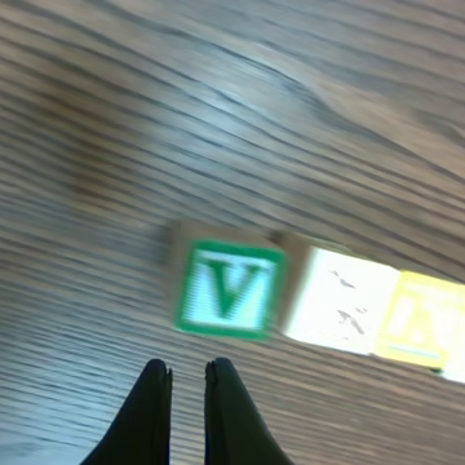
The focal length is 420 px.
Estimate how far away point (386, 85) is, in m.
0.149
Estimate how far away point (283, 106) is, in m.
0.146
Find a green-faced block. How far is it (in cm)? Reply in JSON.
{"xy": [230, 275], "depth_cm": 12.4}
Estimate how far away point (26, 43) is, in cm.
13.1
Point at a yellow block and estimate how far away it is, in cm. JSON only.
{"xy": [432, 304], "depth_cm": 13.5}
